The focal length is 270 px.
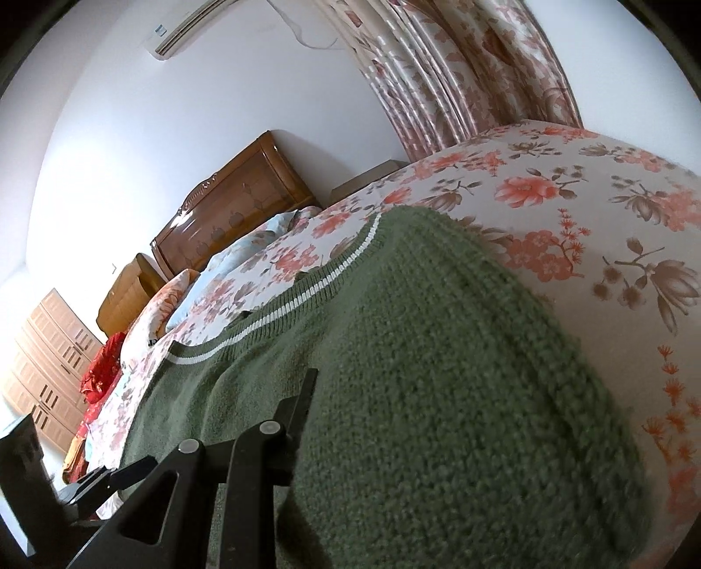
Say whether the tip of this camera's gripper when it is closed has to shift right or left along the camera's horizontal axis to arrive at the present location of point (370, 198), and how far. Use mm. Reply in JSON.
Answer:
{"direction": "right", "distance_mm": 33}

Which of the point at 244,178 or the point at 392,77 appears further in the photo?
the point at 244,178

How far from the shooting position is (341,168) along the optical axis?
1.612 m

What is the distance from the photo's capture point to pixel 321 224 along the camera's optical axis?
44.9 cm

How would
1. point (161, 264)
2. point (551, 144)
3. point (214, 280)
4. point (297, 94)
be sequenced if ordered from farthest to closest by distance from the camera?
point (161, 264), point (297, 94), point (214, 280), point (551, 144)

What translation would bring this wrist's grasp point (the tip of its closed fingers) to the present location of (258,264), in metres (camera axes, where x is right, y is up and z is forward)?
(-0.177, 0.116, 0.367)

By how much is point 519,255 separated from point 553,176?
0.474 feet

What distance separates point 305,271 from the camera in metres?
0.338

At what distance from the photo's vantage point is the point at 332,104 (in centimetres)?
132.9

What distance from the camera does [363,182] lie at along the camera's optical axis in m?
1.449

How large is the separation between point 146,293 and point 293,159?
6.220ft

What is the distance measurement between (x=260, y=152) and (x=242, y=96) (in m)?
0.461

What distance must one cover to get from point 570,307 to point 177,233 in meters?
2.360

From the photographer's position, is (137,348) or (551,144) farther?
(137,348)

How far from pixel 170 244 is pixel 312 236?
2.076 m

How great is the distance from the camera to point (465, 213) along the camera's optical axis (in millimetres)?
238

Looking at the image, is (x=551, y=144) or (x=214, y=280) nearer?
(x=551, y=144)

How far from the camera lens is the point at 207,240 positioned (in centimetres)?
181.8

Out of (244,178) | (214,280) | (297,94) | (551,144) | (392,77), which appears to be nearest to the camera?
(551,144)

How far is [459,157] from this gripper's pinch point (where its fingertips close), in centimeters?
40.4

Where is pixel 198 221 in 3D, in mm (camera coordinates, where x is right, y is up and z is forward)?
(-1155, 641, 1754)

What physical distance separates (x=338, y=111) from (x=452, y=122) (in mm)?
1157

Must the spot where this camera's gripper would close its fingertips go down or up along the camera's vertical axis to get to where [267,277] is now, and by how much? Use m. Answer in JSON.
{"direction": "up", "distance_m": 0.081}

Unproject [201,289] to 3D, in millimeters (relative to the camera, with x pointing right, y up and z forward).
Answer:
(-660, 72, 1072)

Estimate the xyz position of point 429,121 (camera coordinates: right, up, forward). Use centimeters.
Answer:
(24.6, 57.2, 66.4)

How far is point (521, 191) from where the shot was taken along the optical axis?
21.3 centimetres

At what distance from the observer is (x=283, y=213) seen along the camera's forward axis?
152.9cm
